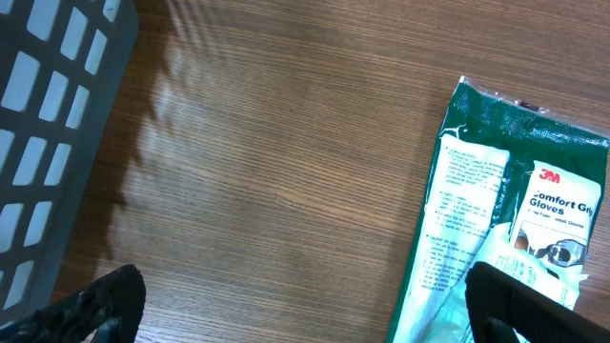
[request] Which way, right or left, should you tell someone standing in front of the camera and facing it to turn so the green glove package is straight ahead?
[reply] left
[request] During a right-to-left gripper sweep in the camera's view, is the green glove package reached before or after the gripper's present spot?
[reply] before
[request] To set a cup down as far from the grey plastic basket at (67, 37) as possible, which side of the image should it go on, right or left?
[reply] right
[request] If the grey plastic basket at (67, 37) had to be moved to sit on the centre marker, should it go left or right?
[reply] right
